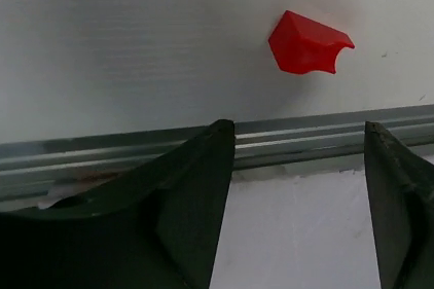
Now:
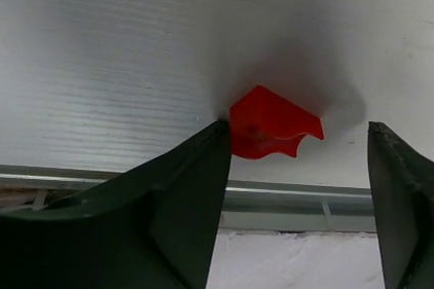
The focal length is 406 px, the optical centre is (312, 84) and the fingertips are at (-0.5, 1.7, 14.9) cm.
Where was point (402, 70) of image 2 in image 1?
out of view
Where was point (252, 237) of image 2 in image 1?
[315, 178]
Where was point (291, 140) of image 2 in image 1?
[327, 55]
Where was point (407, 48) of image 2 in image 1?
out of view
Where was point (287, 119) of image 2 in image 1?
[319, 37]
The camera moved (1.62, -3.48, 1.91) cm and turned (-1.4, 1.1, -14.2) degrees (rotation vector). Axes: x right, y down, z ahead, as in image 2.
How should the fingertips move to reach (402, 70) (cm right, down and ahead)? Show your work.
Match in image 1: out of view, so can't triangulate
Depth by eye ≈ 14.5 cm
Right of the camera = (x - centre x) × depth / focal length = (402 - 312) × 14.5 / 406 = 3.2 cm
Down from the camera = (y - centre y) × depth / focal length = (70 - 84) × 14.5 / 406 = -0.5 cm
Offset = (right, down, depth) - fingertips = (3.2, -0.5, 14.5) - (-0.5, 1.7, 14.9) = (3.7, -2.2, -0.4) cm
Between the fingers? maybe
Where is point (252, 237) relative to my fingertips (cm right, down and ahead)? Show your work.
Match in image 1: (315, 178)
Lens distortion: small
Without the rotation = (315, 178) rotated by (1.4, -1.1, 14.2) degrees = (285, 165)
Shift in y = 165 - 237 = -72 px
Pixels from centre = 165 - 84 = 81 px
Depth = (focal length × move down - pixels from centre × move ahead) / shift = (406 × (-3.48) - 81 × 1.91) / (-72) = (-1412.88 - 154.71) / (-72) = -1567.59 / (-72) = 21.8 cm
Right of the camera = (x - centre x) × depth / focal length = (252 - 312) × 21.8 / 406 = -3.2 cm
Down from the camera = (y - centre y) × depth / focal length = (237 - 84) × 21.8 / 406 = 8.2 cm
Offset = (right, down, depth) - fingertips = (-3.2, 8.2, 21.8) - (-0.5, 1.7, 14.9) = (-2.7, 6.5, 6.9) cm
Between the fingers? no
